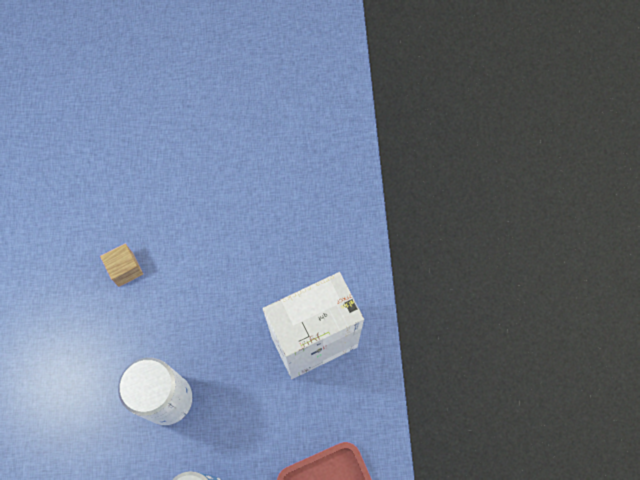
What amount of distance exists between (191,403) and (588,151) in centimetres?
130.4

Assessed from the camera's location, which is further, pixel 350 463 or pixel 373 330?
pixel 373 330

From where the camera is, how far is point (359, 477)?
35.16 inches

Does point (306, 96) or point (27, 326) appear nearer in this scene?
point (27, 326)

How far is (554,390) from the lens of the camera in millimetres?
1608

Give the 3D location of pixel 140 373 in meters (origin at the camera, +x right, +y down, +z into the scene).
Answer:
(-0.206, 0.153, 0.819)

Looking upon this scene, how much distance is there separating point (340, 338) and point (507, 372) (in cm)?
90.0

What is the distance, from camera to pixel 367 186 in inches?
40.61

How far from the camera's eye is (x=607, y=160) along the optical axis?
5.916 ft

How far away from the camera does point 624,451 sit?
5.129 feet

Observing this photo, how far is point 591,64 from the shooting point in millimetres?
1899

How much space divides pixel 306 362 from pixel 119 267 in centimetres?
28.5

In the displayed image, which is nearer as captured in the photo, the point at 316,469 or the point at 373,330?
the point at 316,469

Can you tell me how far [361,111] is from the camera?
107.4 cm

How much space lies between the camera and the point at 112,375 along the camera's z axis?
940mm

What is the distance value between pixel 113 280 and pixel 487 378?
970mm

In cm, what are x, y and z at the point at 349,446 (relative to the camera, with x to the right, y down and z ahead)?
(3.7, 26.0, 89.8)
